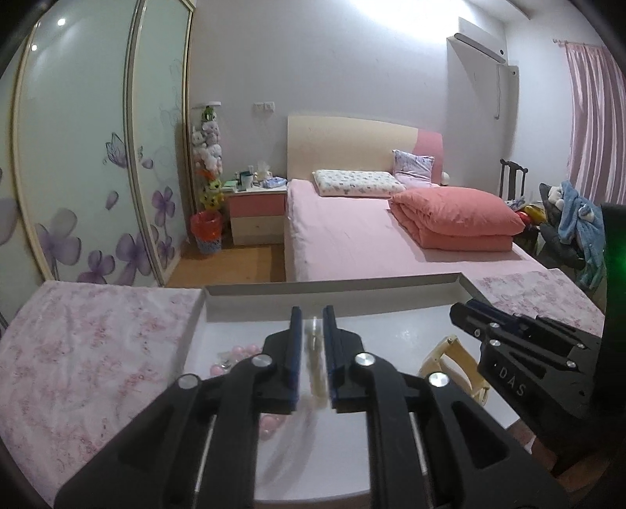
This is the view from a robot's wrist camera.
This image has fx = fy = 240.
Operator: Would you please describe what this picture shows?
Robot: A black gripper reaches over a shallow tray holding pink beads and a cream-coloured item on a floral-covered surface, with a bedroom behind it containing a bed, a bedside cabinet and a wardrobe decorated with purple flowers.
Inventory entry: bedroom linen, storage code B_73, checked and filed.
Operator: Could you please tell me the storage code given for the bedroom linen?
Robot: The storage code for the bedroom linen is B_73.
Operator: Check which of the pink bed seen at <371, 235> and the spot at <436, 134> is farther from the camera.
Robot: spot at <436, 134>
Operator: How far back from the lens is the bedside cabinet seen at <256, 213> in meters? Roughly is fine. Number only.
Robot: 1.8
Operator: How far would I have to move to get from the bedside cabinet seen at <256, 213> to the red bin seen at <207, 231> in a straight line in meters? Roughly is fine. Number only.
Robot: 0.4
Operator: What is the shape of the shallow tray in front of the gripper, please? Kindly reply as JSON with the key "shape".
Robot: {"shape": "rectangular"}
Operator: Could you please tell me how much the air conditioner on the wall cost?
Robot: Sorry, the photo can't show that.
